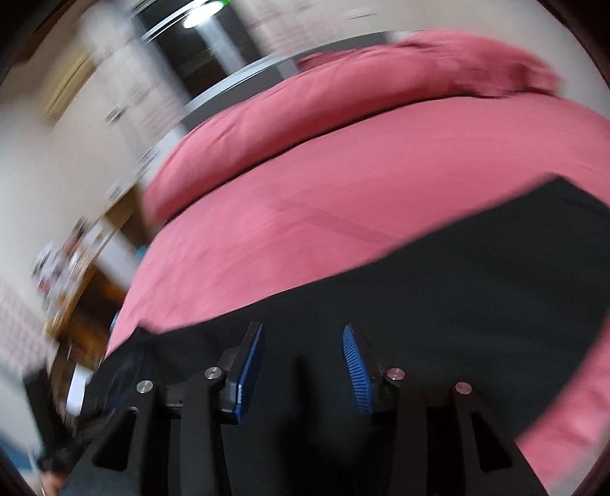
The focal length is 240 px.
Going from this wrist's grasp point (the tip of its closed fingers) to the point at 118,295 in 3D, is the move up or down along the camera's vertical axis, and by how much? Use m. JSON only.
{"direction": "down", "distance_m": 0.155}

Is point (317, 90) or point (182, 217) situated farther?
point (182, 217)

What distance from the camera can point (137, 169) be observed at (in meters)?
1.54

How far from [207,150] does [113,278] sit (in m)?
1.25

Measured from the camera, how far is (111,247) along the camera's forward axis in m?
1.25

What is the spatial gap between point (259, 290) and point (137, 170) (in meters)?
2.08

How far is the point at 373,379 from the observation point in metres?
0.07

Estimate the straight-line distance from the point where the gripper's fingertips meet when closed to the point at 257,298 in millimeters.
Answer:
133

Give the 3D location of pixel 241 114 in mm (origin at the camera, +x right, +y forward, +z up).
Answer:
(-182, 576, 452)

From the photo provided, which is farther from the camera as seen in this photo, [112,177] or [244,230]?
[112,177]

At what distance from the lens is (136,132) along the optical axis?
140.2 centimetres

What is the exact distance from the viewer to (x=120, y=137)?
1414mm

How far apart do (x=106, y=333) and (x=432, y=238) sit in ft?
5.90

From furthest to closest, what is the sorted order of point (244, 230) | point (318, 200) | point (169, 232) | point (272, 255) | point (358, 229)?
point (169, 232), point (244, 230), point (318, 200), point (272, 255), point (358, 229)

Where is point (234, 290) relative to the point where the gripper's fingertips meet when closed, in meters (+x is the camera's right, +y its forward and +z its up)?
(-0.085, 0.151, 0.007)

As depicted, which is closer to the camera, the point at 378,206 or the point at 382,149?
the point at 378,206

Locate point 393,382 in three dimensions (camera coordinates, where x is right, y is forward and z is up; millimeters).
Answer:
(31, 69, -40)

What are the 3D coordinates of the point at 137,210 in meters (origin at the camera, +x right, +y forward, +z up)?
(-1.634, 1.857, 0.552)

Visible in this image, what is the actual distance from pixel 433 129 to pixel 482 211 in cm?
27.8

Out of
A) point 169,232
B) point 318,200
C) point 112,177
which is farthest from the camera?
point 112,177

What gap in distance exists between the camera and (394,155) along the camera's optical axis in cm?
33.3

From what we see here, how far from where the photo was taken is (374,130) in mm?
453

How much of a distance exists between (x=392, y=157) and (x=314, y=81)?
1.302 feet

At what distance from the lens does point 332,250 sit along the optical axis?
24.9 centimetres

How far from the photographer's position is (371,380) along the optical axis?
73 mm

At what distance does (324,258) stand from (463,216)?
0.505 ft

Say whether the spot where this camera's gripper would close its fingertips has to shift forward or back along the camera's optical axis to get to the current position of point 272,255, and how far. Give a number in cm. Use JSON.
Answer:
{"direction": "forward", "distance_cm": 16.2}
